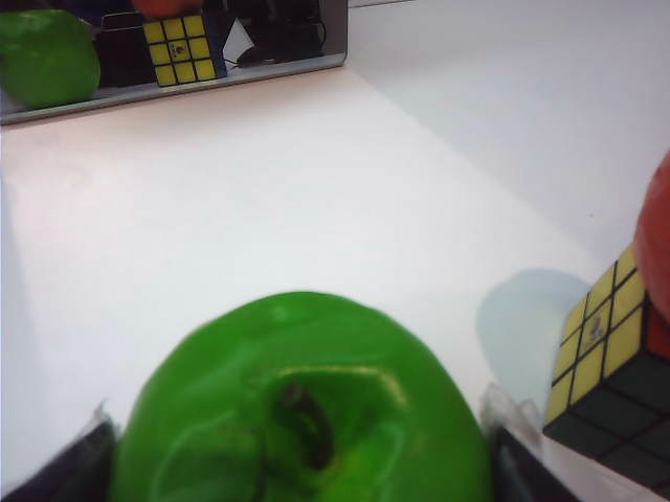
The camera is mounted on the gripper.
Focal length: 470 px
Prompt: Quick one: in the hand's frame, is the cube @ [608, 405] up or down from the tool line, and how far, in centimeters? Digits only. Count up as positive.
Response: -2.9

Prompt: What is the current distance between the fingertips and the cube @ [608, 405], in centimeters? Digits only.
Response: 9.9

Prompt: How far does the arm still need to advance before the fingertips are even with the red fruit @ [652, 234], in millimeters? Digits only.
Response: 39

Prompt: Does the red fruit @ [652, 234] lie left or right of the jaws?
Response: right

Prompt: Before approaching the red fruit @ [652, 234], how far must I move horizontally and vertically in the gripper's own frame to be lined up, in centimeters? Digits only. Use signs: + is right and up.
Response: [8.3, 2.7]

